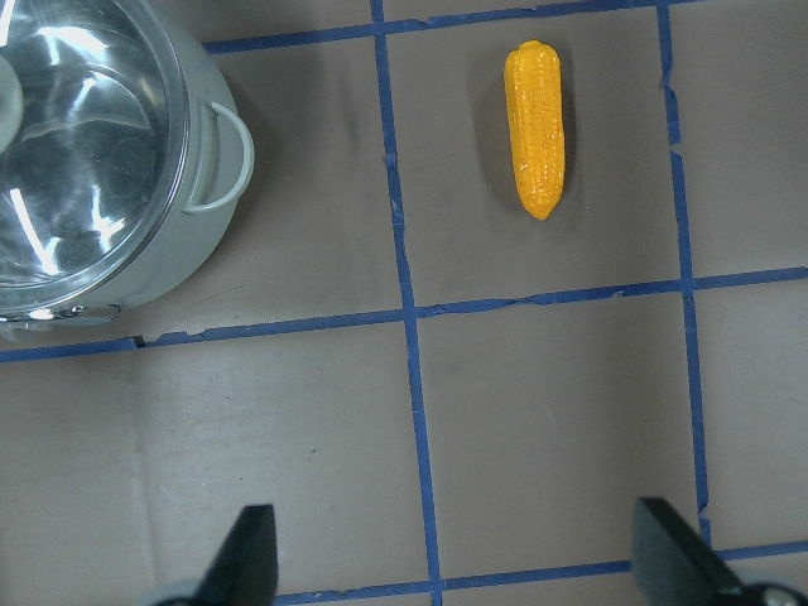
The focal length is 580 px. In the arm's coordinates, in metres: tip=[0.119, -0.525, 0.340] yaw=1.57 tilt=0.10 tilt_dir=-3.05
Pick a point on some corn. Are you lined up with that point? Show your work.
Corn: at (537, 128)
Going straight down, the gripper lands at: (427, 375)
Gap right in the image ≈ 0.089 m
Gap up in the image ≈ 0.197 m
Image right, in the arm's axes = (cos(yaw), sin(yaw)) = (cos(1.57), sin(1.57)) = (0.001, 1.000)
Image up, in the arm's axes = (-sin(yaw), cos(yaw)) = (-1.000, 0.001)
Move = gap right × image right + gap up × image up = 0.089 × (0.001, 1.000) + 0.197 × (-1.000, 0.001) = (-0.197, 0.089) m
Target = tip + move = (0.119, -0.525) + (-0.197, 0.089) = (-0.078, -0.436) m
Distance to move = √((-0.197)² + 0.089²) = 0.216 m
Lined up (within 0.02 m)? 0.216 ≥ 0.02, so no
